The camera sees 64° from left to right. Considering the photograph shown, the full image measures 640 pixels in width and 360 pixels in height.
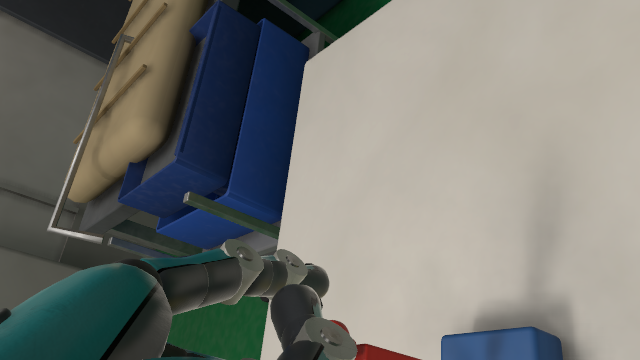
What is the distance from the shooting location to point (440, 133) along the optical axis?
2.260ft

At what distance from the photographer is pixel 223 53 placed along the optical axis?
172.7 centimetres

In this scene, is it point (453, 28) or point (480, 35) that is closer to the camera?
point (480, 35)

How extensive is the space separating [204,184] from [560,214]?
1.242 metres

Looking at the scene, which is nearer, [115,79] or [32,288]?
[115,79]

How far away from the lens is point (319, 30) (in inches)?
79.41

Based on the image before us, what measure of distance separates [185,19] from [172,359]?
2.048 meters

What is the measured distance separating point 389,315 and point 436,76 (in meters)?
0.342

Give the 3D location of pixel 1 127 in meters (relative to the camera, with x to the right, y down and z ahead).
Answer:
(-1.925, -0.317, 3.122)

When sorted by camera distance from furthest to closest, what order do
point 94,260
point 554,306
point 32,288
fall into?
point 94,260 > point 32,288 > point 554,306

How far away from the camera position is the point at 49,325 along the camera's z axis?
0.062 meters

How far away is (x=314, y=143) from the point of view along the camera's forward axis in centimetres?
92.9

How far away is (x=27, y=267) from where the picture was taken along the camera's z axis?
2633mm

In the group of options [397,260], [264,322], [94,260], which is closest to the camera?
[397,260]

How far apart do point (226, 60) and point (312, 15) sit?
1271 mm

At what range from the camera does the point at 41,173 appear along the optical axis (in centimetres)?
319.4

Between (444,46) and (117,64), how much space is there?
1.898 m

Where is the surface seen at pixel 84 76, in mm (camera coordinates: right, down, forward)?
(-1626, -714, 3566)

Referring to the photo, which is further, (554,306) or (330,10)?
(330,10)

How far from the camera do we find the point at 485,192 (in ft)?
1.950

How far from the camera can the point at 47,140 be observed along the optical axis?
10.748 ft

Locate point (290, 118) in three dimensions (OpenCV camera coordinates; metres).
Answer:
(-0.104, -0.218, 1.829)

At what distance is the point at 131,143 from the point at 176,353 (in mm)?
1788
